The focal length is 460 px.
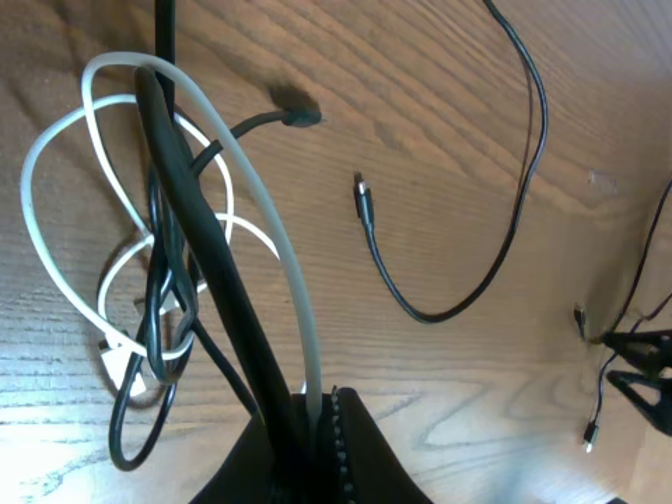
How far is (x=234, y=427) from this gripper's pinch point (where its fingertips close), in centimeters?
19.3

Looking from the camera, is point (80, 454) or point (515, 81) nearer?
point (80, 454)

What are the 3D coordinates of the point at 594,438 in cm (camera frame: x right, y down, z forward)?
(38.3, 27.8, 69.0)

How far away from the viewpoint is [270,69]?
0.749ft

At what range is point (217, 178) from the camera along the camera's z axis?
0.22 m

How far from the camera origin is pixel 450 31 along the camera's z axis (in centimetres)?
30.4

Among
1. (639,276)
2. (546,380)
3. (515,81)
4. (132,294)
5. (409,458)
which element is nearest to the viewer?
(132,294)

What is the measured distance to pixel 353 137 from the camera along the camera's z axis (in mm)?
272

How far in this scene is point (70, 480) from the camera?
21.1 cm

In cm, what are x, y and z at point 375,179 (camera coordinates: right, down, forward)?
(2.5, -4.6, 29.1)

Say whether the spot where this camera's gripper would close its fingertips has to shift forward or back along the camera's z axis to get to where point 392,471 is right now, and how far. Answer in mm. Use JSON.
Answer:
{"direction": "back", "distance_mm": 33}

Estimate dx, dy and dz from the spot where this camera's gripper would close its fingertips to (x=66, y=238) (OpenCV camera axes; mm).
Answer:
(-109, -40, 91)

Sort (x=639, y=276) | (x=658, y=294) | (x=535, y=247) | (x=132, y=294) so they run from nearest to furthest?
(x=132, y=294) < (x=535, y=247) < (x=639, y=276) < (x=658, y=294)

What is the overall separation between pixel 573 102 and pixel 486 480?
1.297ft

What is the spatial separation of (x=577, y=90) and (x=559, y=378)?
330 millimetres

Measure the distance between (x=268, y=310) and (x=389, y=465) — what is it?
203mm

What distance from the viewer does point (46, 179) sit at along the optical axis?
0.18 meters

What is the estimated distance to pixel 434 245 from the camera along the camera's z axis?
1.130 feet

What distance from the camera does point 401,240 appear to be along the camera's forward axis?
0.32 meters

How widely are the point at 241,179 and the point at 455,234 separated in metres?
0.19

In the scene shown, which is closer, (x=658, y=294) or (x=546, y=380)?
(x=546, y=380)

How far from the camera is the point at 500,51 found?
0.34m

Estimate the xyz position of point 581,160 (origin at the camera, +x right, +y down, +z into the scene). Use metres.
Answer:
(0.243, -0.091, 0.462)

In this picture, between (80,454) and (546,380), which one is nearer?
(80,454)

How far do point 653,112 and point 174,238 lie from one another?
0.58 m

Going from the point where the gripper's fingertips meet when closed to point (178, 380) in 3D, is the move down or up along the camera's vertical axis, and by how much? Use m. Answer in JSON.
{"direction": "down", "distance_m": 0.034}

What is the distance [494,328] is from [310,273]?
0.765ft
